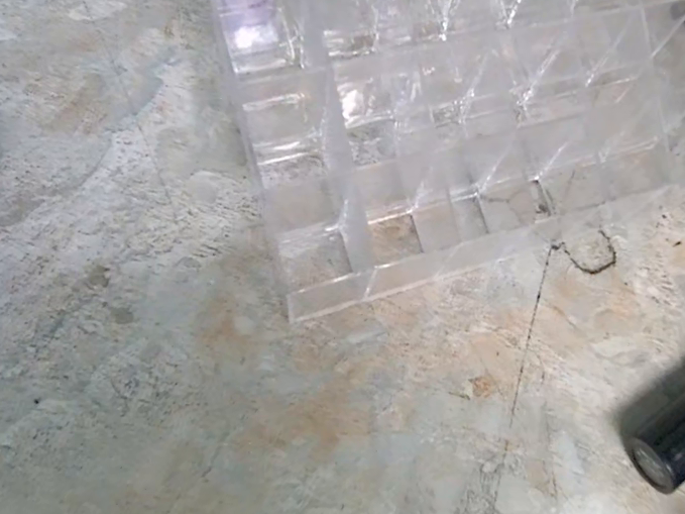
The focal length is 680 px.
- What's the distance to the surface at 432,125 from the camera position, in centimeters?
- 23.3 centimeters
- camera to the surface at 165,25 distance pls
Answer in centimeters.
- 23.8 centimeters
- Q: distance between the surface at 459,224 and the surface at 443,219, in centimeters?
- 0.6 centimeters
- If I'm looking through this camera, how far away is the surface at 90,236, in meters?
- 0.217 meters
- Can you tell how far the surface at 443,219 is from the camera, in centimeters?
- 22.4 centimeters
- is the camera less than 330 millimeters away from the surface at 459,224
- yep
